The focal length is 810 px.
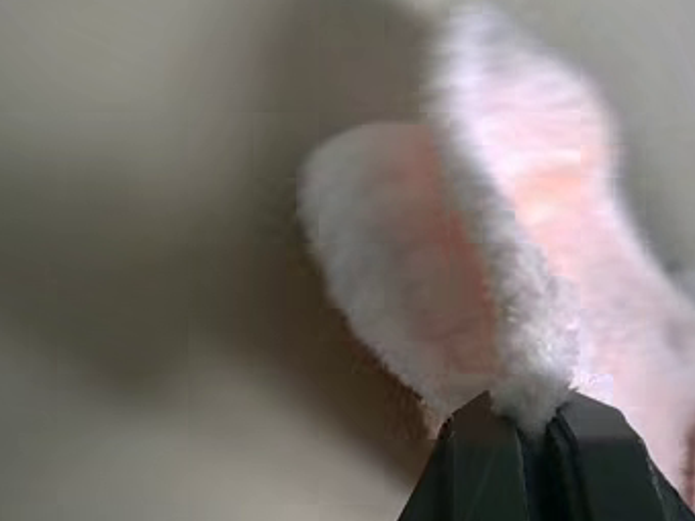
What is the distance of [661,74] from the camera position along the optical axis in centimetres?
32.5

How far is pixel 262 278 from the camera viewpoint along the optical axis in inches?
5.19

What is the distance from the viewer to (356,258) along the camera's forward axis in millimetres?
132

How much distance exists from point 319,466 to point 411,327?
1.15 inches

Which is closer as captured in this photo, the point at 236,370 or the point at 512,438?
the point at 512,438

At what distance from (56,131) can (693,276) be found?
234 mm

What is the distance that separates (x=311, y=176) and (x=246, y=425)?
4.3cm

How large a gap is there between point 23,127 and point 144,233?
2.0 centimetres

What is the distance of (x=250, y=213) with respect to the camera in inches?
5.25

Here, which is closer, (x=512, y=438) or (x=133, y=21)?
(x=512, y=438)

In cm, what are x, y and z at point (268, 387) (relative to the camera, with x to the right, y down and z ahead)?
(-1.2, 2.0, 12.8)

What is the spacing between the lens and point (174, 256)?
0.402 ft

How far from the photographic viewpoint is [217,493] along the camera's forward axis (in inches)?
4.65

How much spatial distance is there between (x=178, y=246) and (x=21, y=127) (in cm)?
2.6

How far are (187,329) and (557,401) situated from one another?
0.059m

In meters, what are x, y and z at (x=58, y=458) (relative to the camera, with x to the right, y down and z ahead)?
(-0.036, 0.025, 0.104)

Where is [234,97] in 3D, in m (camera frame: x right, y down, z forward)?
(-0.018, -0.026, 0.138)

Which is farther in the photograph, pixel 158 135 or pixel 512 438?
pixel 158 135

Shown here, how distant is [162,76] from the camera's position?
12.9 cm

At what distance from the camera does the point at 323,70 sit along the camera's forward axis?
0.156 metres

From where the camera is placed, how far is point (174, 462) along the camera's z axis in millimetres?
115
